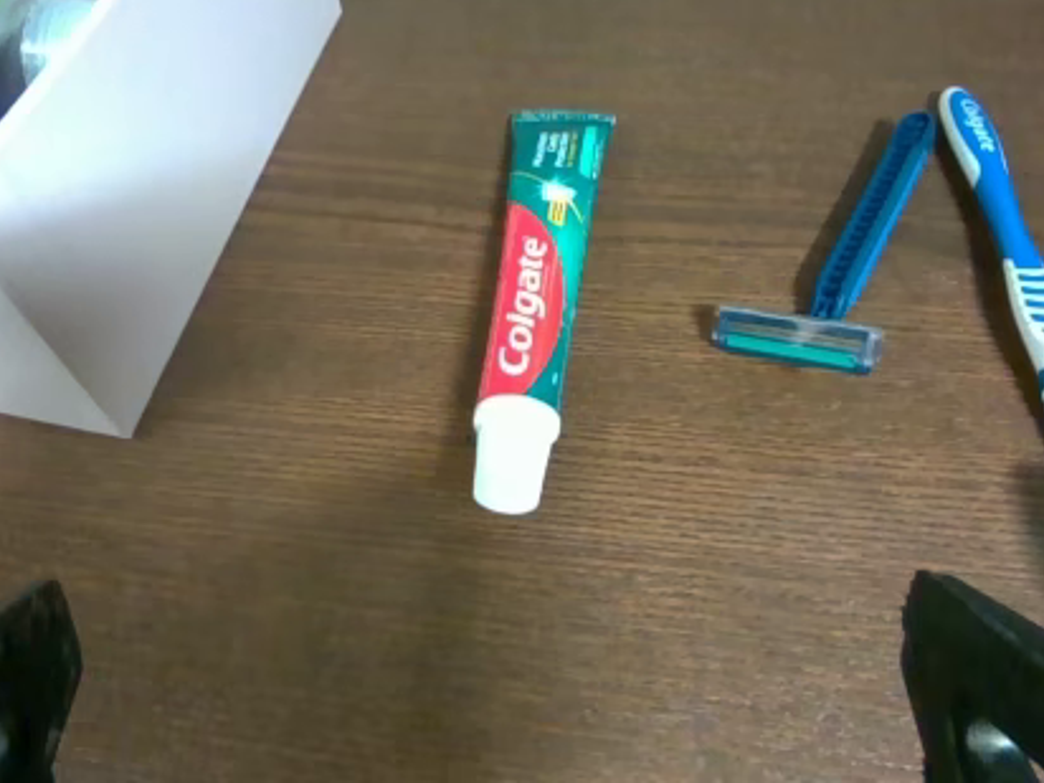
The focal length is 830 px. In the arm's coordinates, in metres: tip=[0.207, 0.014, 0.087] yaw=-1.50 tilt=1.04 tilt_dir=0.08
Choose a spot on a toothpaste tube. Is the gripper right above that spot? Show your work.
Toothpaste tube: pixel (558, 138)
Going straight down, the gripper lands at: (479, 750)
Error right in the picture ≈ 0.026 m
Error up in the picture ≈ 0.171 m
Picture right, in the arm's axes = (cos(yaw), sin(yaw)) = (cos(-1.50), sin(-1.50)) = (0.071, -0.997)
Picture up, in the arm's axes = (-sin(yaw), cos(yaw)) = (0.997, 0.071)
Move = error right × picture right + error up × picture up = 0.026 × (0.071, -0.997) + 0.171 × (0.997, 0.071) = (0.172, -0.014) m
Goal = tip + move = (0.207, 0.014) + (0.172, -0.014) = (0.379, 0.000) m
Length of the move = √(0.172² + (-0.014)²) = 0.173 m
Lined up (within 0.02 m)? 0.173 ≥ 0.02, so no
